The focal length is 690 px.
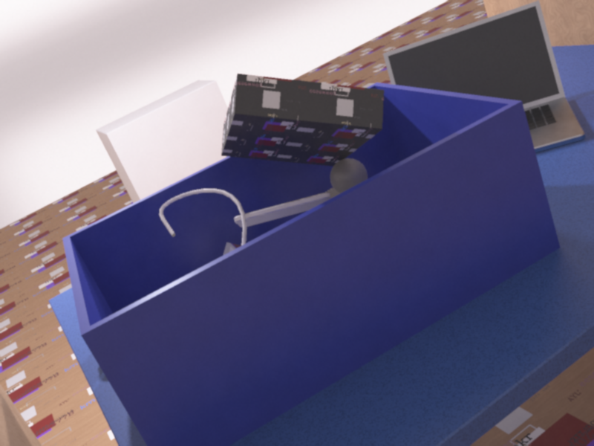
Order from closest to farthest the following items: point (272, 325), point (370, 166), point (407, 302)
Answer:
point (272, 325) → point (407, 302) → point (370, 166)

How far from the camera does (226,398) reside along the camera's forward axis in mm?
829

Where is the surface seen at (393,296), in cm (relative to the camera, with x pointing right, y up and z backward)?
(12.3, -9.4, -87.9)

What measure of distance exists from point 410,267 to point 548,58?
0.770 meters

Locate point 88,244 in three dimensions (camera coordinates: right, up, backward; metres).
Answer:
(-0.335, -0.034, -1.114)

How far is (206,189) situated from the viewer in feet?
3.432

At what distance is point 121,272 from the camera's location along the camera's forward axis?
1144mm

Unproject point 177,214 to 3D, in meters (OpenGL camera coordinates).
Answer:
(-0.200, 0.014, -1.154)

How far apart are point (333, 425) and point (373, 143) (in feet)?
1.946

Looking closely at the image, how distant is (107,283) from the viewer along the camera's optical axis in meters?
1.140

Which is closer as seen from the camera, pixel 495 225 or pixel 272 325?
pixel 272 325

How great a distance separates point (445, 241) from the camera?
88.7cm

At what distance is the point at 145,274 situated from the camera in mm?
1160

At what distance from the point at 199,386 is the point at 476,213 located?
40.9 centimetres

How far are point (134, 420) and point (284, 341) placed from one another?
0.196 meters

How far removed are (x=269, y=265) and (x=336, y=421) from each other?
199 millimetres

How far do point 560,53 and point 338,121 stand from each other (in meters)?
1.065

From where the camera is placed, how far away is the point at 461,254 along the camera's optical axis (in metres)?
0.901

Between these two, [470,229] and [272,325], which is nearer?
[272,325]

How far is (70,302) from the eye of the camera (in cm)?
147.3

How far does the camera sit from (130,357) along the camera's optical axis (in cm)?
77.3

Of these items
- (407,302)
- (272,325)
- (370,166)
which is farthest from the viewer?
(370,166)
